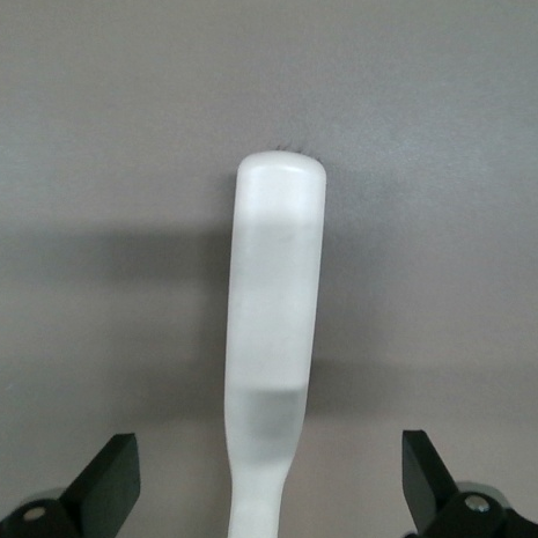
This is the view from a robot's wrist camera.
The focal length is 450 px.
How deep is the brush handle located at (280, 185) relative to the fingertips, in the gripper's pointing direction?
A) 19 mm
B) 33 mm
B) 33 mm
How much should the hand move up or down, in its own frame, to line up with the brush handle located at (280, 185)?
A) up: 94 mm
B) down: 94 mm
A) up: 94 mm
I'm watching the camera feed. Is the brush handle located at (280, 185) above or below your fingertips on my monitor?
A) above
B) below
A) above
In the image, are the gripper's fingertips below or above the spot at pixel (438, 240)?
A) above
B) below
B) below
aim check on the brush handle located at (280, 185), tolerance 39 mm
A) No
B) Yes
A) No
